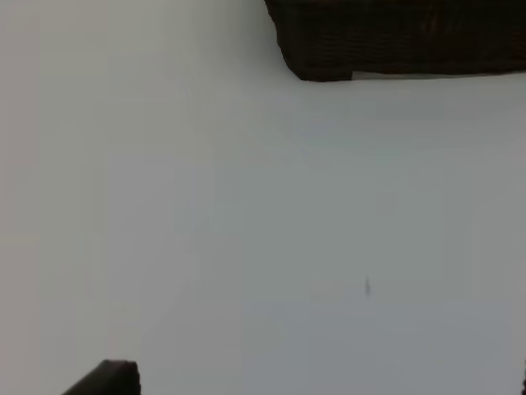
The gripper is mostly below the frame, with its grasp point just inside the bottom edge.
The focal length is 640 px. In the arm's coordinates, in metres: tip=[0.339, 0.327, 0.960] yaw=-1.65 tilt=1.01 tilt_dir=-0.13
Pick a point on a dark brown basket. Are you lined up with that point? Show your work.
Dark brown basket: pixel (471, 19)
Where the gripper would land if lowered straight down: below the picture
Offset right in the picture: about 0.132 m
Offset up in the picture: about 0.351 m
Picture right, in the arm's axes = (cos(yaw), sin(yaw)) = (cos(-1.65), sin(-1.65)) = (-0.079, -0.997)
Picture up, in the arm's axes = (-sin(yaw), cos(yaw)) = (0.997, -0.079)
Move = offset right * picture right + offset up * picture up = 0.132 * (-0.079, -0.997) + 0.351 * (0.997, -0.079) = (0.340, -0.159) m
Target = tip + move = (0.339, 0.327) + (0.340, -0.159) = (0.679, 0.168) m
Length of the move = sqrt(0.340^2 + (-0.159)^2) = 0.375 m
Lined up (within 0.02 m)? 0.375 >= 0.02, so no
